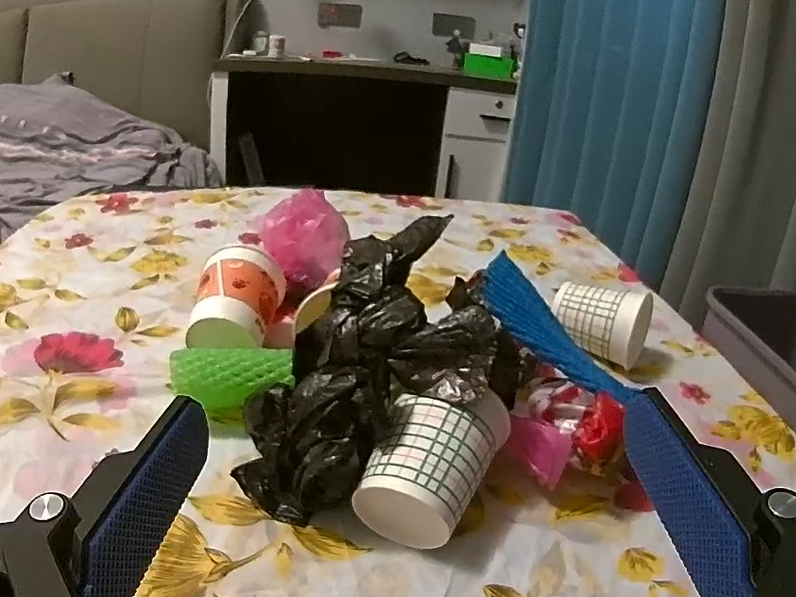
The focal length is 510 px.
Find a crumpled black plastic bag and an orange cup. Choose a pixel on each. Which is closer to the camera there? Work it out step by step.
Crumpled black plastic bag: at (372, 362), depth ≈ 25.5 cm
Orange cup: at (237, 295), depth ≈ 34.7 cm
Comparison: 25.5 < 34.7
Closer: crumpled black plastic bag
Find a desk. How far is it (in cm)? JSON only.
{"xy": [355, 100], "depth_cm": 164.8}
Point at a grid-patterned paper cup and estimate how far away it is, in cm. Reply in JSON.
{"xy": [427, 472], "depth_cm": 22.3}
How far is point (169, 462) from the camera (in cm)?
8.7
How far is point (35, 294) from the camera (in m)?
0.396
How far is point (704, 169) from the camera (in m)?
0.658
